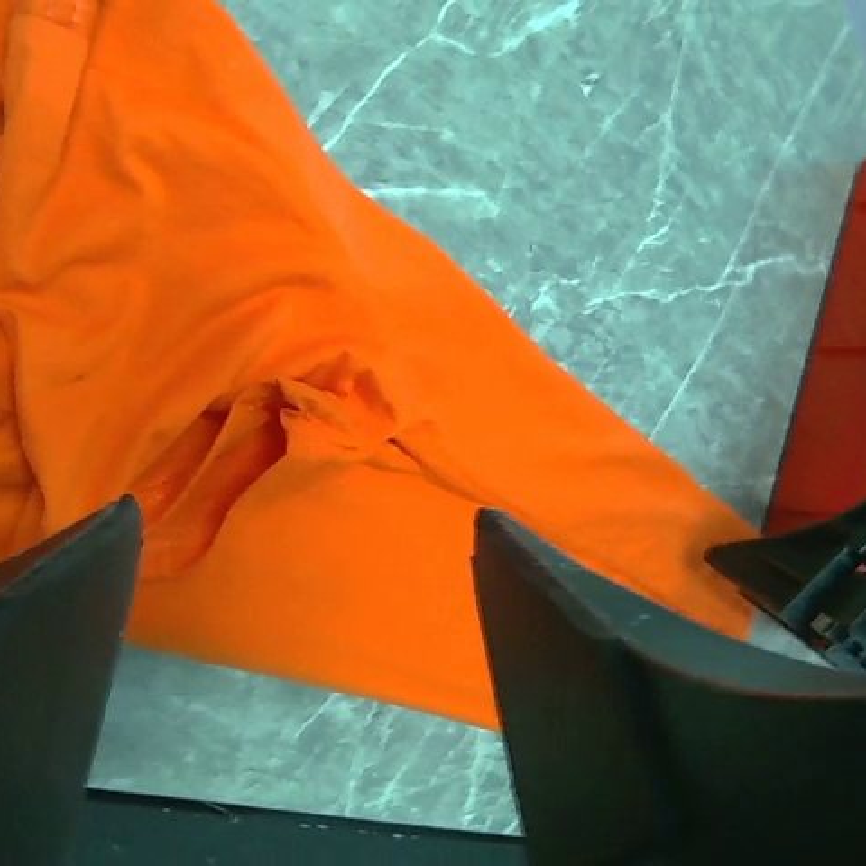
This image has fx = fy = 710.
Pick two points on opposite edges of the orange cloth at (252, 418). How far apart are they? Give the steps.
Real span ~ 20.7 cm
Endpoints: (204, 659), (309, 133)
Span in pixels = sqrt((309 - 204)**2 + (659 - 133)**2) = 536 px
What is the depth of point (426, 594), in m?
0.35
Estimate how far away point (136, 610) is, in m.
0.26
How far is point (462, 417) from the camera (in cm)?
35.5
